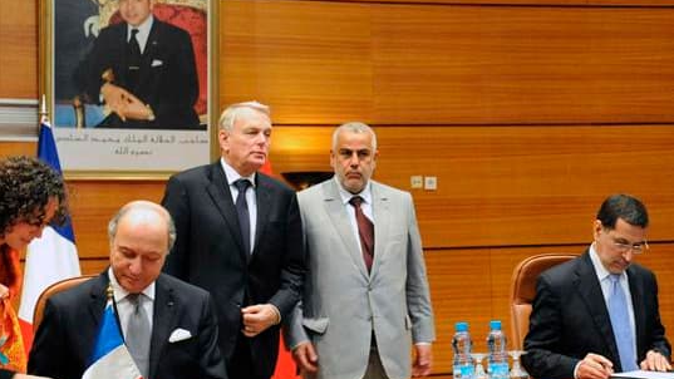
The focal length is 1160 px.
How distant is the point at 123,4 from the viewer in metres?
5.46

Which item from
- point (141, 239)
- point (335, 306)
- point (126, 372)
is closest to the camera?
point (126, 372)

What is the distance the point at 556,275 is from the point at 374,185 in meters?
0.80

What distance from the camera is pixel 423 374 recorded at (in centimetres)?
403

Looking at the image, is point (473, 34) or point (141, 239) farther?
point (473, 34)

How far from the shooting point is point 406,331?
4065 mm

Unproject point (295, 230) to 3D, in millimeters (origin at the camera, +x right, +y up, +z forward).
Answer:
(-141, -139, 3967)

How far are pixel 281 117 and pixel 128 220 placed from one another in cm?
275

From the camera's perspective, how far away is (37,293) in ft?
16.0

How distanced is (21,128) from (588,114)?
2871mm

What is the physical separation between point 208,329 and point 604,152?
346cm

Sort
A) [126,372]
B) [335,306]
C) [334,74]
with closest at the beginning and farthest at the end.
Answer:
[126,372]
[335,306]
[334,74]

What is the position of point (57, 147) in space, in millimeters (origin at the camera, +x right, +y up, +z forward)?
(-1262, 190, 5290)

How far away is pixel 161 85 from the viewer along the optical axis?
5492 millimetres

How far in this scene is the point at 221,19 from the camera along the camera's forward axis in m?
5.64

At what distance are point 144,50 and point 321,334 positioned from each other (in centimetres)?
207

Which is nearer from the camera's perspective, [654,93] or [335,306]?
[335,306]

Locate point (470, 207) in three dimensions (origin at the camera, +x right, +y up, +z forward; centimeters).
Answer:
(68, -9, 596)

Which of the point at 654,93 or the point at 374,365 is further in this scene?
the point at 654,93

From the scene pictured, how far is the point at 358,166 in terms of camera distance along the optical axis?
4.02 meters

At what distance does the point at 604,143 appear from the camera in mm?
6115

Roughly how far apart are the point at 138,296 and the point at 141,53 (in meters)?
2.55

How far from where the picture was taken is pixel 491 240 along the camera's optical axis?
19.6 ft
